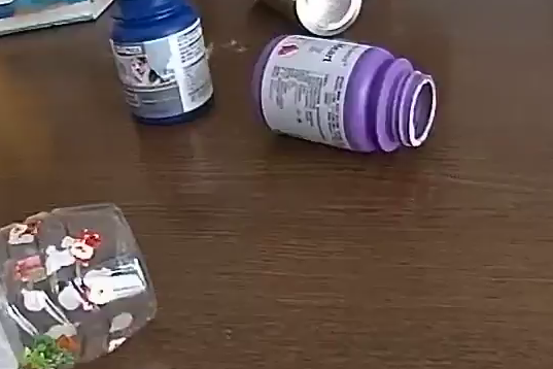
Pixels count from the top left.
If a spotlight sweeping sideways lit the blue jar first and then the purple bottle @ (345, 95), which way was it moving, left or right?
A) left
B) right
B)
Which side edge, left or right, could the blue jar reach with the shorter sideways trip?
A) left
B) right
A)
